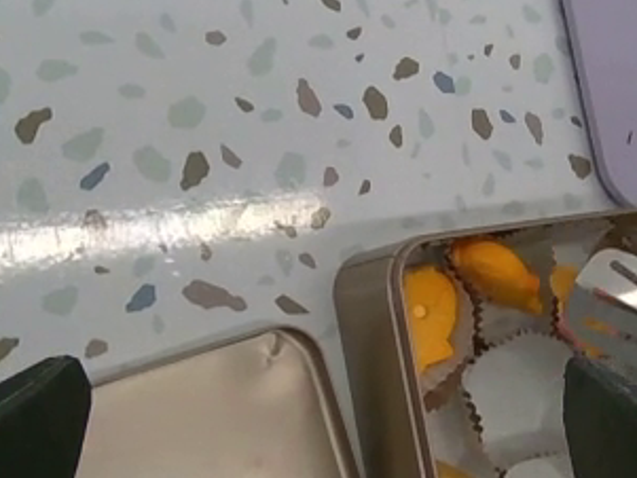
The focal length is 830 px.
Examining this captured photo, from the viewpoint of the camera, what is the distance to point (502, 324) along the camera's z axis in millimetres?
424

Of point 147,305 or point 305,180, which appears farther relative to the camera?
point 305,180

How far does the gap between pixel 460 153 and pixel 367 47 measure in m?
0.079

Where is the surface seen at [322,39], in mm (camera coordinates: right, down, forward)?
(3, -105, 434)

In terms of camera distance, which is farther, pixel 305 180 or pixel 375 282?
pixel 305 180

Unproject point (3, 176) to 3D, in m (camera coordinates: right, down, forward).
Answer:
(-0.131, -0.026, 0.352)

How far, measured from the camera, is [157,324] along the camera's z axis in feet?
1.217

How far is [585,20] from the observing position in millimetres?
523

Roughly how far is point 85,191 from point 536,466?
26.2 centimetres

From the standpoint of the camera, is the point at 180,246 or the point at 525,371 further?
the point at 525,371

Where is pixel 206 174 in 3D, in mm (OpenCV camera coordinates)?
(-52, -30, 393)

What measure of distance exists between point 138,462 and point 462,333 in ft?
0.550

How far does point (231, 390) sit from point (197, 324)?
33 mm

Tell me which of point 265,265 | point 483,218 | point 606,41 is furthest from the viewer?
point 606,41

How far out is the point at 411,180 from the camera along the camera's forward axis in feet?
1.458

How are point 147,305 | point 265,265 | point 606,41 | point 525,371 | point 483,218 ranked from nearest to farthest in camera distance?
point 147,305 < point 265,265 < point 525,371 < point 483,218 < point 606,41

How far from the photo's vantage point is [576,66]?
0.511m

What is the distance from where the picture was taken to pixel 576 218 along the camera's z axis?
0.423m

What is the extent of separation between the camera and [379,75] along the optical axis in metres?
0.447

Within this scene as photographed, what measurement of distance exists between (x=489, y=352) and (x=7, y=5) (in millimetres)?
280

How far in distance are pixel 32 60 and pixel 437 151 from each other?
0.696 ft

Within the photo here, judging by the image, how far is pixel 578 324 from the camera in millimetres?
365

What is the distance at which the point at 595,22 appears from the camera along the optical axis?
527 millimetres
